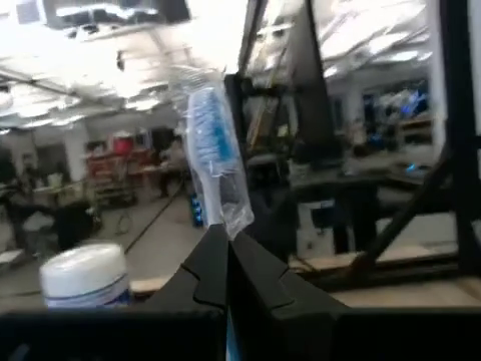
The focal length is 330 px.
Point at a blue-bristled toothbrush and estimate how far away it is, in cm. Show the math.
Position in the image: (213, 159)
Edge pixels: (188, 161), (234, 150)
Size in the image = √((234 - 188)² + (161 - 150)²) = 47 px
Real size ≈ 1.8 cm
Distance = focal length · real size / size in the image = 330 · 1.8 / 47 = 12.6 cm
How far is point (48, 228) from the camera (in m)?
4.000
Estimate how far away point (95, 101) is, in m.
4.520
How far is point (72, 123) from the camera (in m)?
4.481
